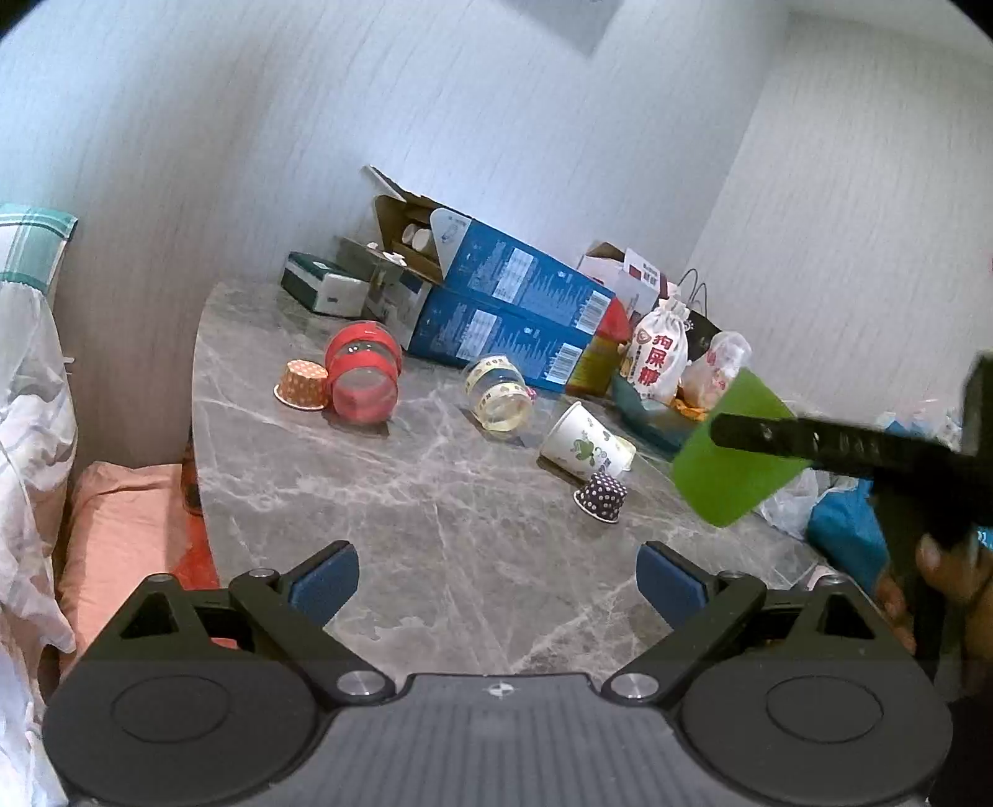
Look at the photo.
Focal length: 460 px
A straight line from the green plastic cup at x=722, y=483 to the white paper cup at x=577, y=444 would be twenty-three centimetres long.
In camera coordinates, the green plastic cup at x=722, y=483 has a depth of twenty-three centimetres.
The camera is separated from the white paper cup at x=577, y=444 by forty-five centimetres.
The real-world width of the white paper cup at x=577, y=444 is close to eight centimetres.
